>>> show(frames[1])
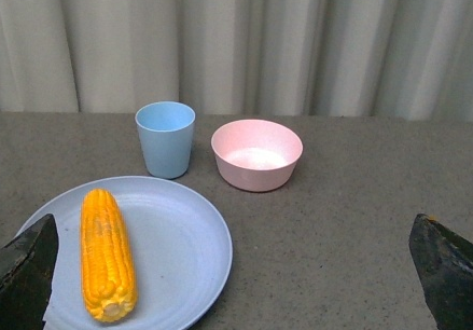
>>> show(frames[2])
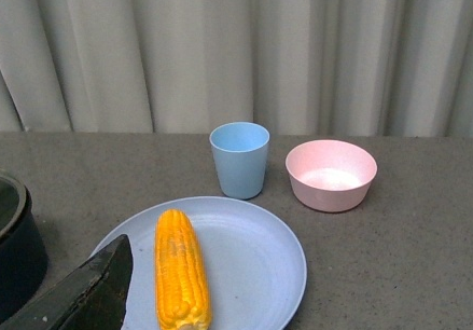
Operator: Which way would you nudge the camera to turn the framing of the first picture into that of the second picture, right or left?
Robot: left
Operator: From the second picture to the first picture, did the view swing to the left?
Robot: no
